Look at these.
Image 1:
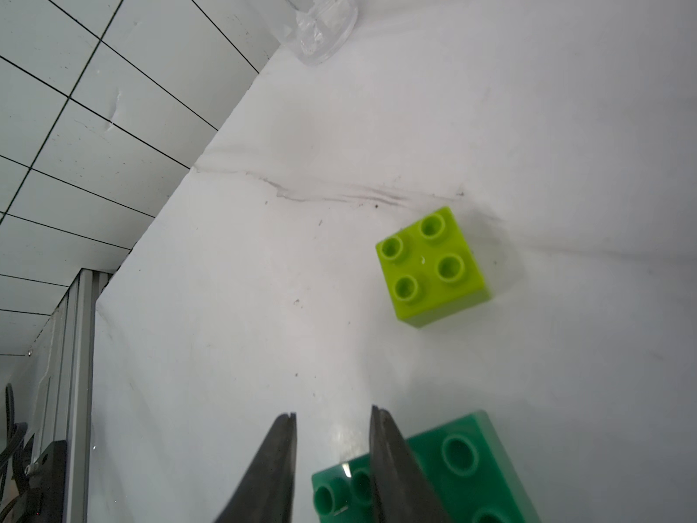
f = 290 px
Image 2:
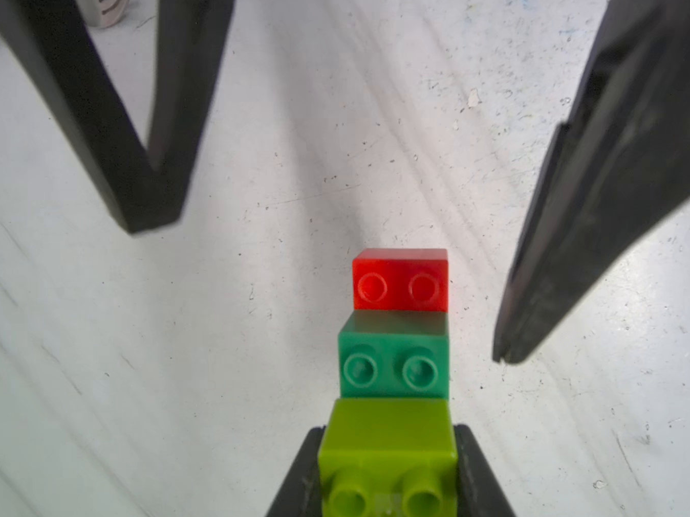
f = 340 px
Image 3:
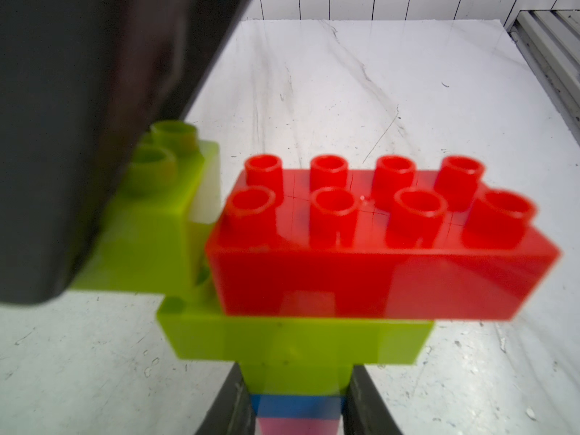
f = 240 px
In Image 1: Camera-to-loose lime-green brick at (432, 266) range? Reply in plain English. I'd estimate 10 cm.
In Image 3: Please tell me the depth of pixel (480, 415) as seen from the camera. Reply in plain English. Somewhere near 10 cm.
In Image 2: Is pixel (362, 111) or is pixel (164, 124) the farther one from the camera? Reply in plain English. Pixel (362, 111) is more distant.
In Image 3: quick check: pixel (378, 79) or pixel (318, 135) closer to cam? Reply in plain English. The nearer one is pixel (318, 135).
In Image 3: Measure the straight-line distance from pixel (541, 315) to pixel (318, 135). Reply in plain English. Somewhere around 18 cm.
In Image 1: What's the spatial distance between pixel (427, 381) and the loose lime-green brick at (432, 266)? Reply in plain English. 4 cm
